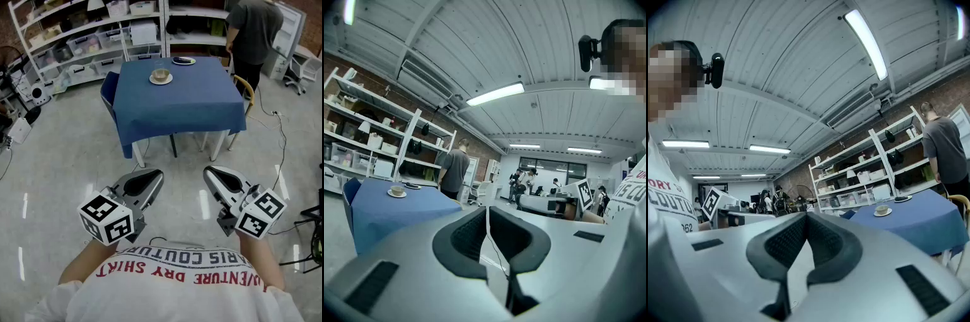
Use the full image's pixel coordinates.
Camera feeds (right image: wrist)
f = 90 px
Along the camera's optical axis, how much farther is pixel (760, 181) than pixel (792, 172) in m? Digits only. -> 0.77
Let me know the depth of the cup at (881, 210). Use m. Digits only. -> 0.57
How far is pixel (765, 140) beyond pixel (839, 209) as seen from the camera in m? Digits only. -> 0.44
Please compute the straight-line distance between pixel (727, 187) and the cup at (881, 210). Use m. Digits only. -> 6.31
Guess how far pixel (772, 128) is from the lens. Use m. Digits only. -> 2.26
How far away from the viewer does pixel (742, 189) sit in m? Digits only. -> 4.63
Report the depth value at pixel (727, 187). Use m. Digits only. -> 4.15
